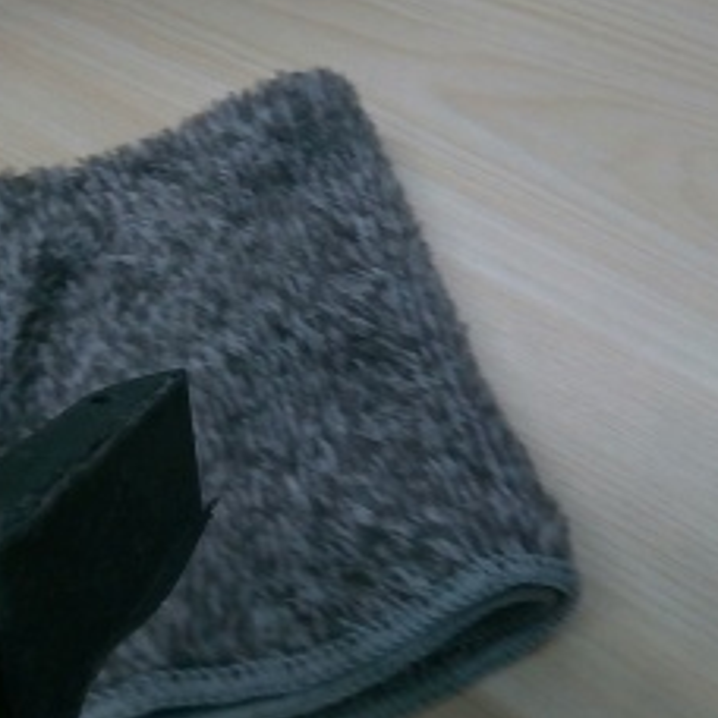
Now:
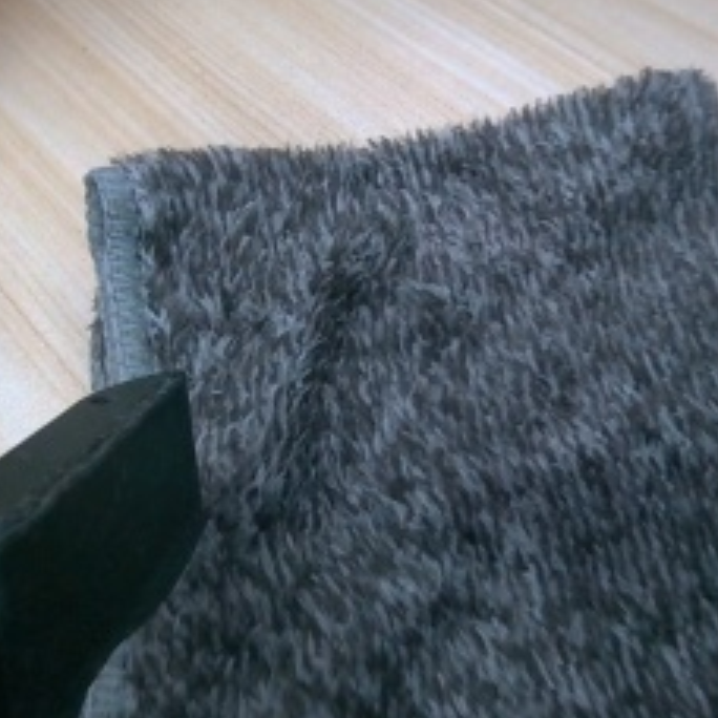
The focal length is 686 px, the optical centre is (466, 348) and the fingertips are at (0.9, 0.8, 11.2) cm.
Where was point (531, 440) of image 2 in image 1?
[190, 350]
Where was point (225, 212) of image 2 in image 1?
out of view
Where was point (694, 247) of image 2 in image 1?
[325, 195]
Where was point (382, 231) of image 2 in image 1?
[90, 225]
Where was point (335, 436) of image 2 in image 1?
[50, 379]
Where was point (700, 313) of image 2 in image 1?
[326, 241]
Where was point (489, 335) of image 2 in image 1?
[171, 286]
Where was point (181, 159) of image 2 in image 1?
out of view
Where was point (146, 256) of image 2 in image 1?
out of view
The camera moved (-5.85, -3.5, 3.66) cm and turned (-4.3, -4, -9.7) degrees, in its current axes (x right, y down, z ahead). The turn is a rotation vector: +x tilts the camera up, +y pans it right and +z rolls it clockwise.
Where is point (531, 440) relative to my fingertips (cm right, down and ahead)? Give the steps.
In image 1: (190, 350)
Lens distortion: small
Corrected for the turn = (190, 350) rotated by (4.3, 4, 9.7) degrees = (251, 258)
Disparity in x = 251 - 531 = -280 px
Pixels from centre = 251 - 466 = -215 px
Depth = (focal length · move right - pixels from centre · move ahead) / disparity = (686 · (-5.85) - (-215) · 3.66) / (-280) = (-4013.1 - (-786.9)) / (-280) = -3226.2 / (-280) = 11.5 cm
Right of the camera = (x - centre x) · depth / focal length = (531 - 466) · 11.5 / 686 = 1.1 cm
Down from the camera = (y - centre y) · depth / focal length = (440 - 348) · 11.5 / 686 = 1.5 cm
From the fingertips = (right, down, depth) - fingertips = (1.1, 1.5, 11.5) - (0.9, 0.8, 11.2) = (0.2, 0.7, 0.3) cm
Between the fingers? yes
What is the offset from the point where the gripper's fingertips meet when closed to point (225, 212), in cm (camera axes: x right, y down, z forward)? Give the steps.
In image 1: out of view, so can't triangulate
Depth by eye ≈ 12.5 cm
Right of the camera = (x - centre x) · depth / focal length = (225 - 466) · 12.5 / 686 = -4.4 cm
Down from the camera = (y - centre y) · depth / focal length = (212 - 348) · 12.5 / 686 = -2.5 cm
From the fingertips = (right, down, depth) - fingertips = (-4.4, -2.5, 12.5) - (0.9, 0.8, 11.2) = (-5.3, -3.3, 1.3) cm
Between the fingers? no
